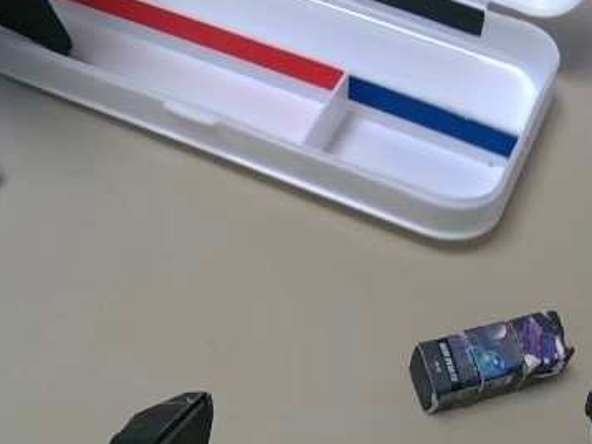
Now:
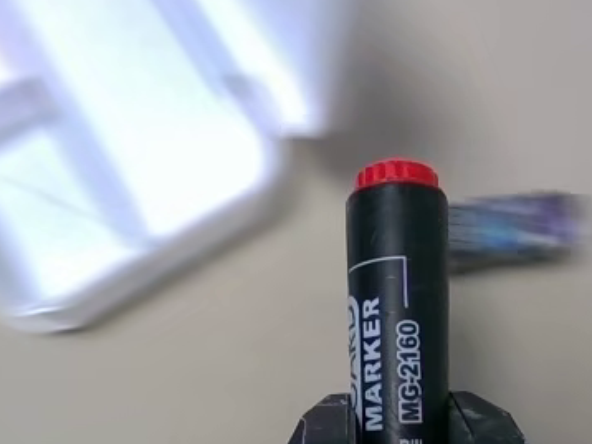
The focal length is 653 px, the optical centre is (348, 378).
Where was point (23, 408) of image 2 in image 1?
out of view
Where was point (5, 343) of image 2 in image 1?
out of view
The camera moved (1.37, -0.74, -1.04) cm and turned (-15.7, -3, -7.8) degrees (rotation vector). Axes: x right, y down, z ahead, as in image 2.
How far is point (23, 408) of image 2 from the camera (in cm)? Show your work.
In image 1: out of view, so can't triangulate
Depth ≈ 17.6 cm
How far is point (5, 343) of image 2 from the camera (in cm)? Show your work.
In image 1: out of view, so can't triangulate
Depth ≈ 17.8 cm
